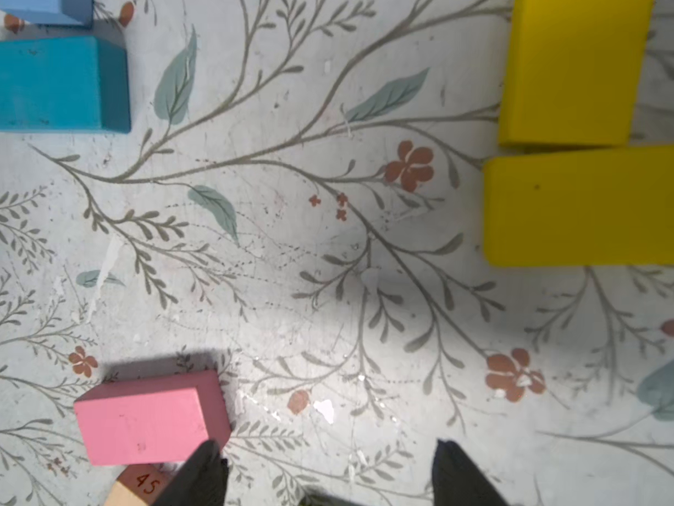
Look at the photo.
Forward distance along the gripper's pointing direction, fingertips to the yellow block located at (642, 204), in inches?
1.3in
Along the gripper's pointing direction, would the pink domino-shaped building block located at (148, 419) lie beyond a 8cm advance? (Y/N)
N
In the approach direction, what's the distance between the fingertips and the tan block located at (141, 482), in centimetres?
3.9cm
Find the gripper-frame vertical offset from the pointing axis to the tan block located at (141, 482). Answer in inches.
2.7in down
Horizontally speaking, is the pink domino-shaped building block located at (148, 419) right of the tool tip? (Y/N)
N
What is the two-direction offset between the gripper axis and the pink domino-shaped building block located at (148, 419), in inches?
2.9in to the left / 1.4in down
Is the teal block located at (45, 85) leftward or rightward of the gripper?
Left
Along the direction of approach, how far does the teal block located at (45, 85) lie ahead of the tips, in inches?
3.2in
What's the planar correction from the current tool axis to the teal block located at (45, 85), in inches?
4.1in to the left / 3.1in up
